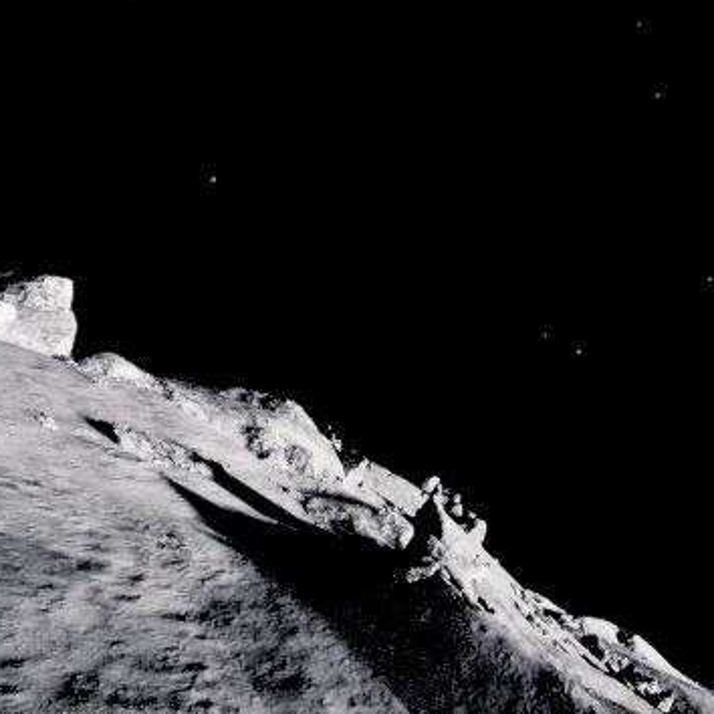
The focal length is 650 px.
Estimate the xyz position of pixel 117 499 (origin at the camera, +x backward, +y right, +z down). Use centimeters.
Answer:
(-2177, -851, 515)

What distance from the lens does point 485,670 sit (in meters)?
17.8

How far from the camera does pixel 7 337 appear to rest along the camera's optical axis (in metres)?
37.1

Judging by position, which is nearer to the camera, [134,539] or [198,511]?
[134,539]

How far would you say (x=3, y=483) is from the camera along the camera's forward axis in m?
17.9

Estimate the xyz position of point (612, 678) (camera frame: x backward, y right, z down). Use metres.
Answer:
(-31.82, 12.37, 16.00)

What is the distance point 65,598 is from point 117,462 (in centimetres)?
1328

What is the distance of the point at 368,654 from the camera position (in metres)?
17.3

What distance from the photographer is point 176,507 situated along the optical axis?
2437 centimetres

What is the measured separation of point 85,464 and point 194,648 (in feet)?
39.5

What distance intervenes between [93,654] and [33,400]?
19041 millimetres

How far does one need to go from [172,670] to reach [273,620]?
5.66 metres

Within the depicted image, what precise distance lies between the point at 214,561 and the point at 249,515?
26.1 feet

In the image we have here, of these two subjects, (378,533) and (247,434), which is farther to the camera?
(247,434)

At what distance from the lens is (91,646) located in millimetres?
11398

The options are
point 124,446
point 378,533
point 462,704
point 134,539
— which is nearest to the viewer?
point 462,704

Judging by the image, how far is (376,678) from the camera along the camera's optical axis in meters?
16.0

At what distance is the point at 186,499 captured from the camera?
2604 cm

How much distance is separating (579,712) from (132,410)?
87.0 feet

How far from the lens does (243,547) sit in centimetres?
2338

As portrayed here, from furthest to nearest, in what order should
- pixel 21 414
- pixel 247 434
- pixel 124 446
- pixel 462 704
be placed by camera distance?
pixel 247 434, pixel 124 446, pixel 21 414, pixel 462 704

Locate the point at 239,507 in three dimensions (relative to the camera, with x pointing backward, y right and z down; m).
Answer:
(-29.08, -5.57, 7.15)

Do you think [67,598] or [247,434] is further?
[247,434]
